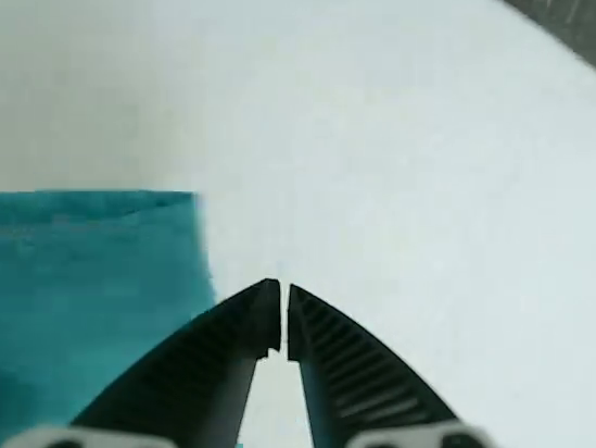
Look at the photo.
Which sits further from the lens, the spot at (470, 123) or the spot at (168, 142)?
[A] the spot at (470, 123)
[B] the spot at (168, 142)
A
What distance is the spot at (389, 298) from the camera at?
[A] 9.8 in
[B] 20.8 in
A
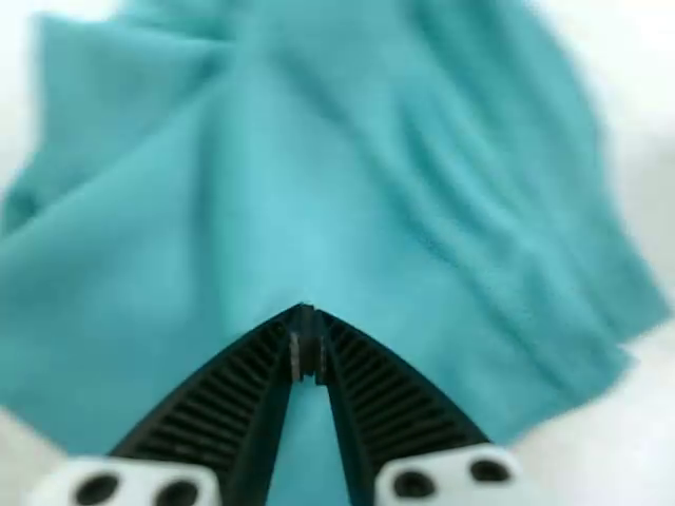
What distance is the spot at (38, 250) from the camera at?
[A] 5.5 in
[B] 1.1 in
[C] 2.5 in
A
